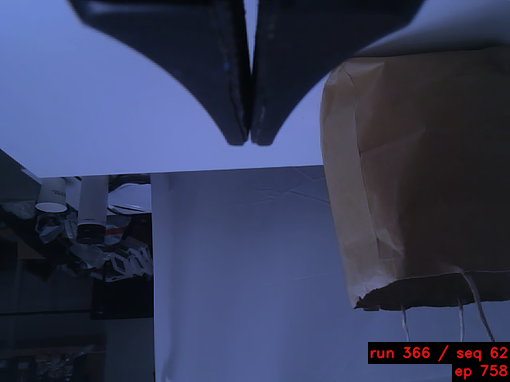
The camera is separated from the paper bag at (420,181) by 36.6 cm.
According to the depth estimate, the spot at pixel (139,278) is 383.9 cm from the camera.
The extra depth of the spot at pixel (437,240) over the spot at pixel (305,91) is 25.6 cm.
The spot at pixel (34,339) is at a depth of 365.7 cm.
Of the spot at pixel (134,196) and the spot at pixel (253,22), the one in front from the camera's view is the spot at pixel (253,22).
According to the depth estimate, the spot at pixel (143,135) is 59.9 cm from the camera.
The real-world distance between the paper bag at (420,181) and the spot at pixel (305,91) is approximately 31.6 cm.
